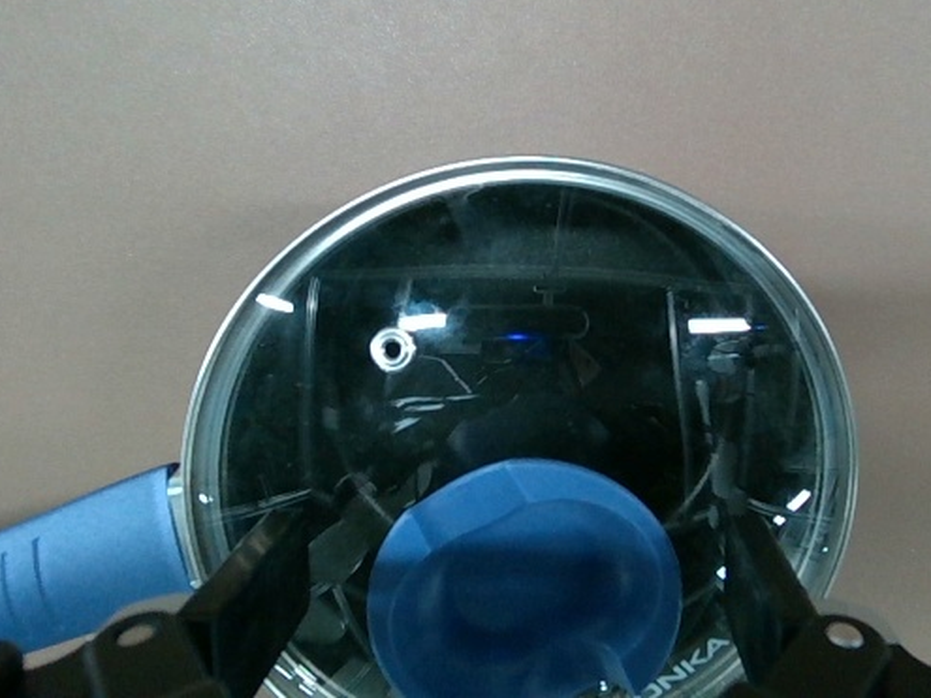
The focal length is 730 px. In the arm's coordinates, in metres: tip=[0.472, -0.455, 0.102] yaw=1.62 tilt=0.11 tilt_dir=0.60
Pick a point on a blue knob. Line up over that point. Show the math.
Blue knob: pixel (520, 584)
Going straight down, the gripper lands at: (518, 530)
Offset right in the image ≈ 0.000 m
Offset up in the image ≈ 0.003 m
Image right, in the arm's axes = (cos(yaw), sin(yaw)) = (cos(1.62), sin(1.62)) = (-0.049, 0.999)
Image up, in the arm's axes = (-sin(yaw), cos(yaw)) = (-0.999, -0.049)
Move = offset right × image right + offset up × image up = 0.000 × (-0.049, 0.999) + 0.003 × (-0.999, -0.049) = (-0.003, 0.000) m
Goal = tip + move = (0.472, -0.455) + (-0.003, 0.000) = (0.469, -0.455) m
Distance to move = √((-0.003)² + 0.000²) = 0.003 m
Lined up already (within 0.02 m)? 0.003 < 0.02, so yes
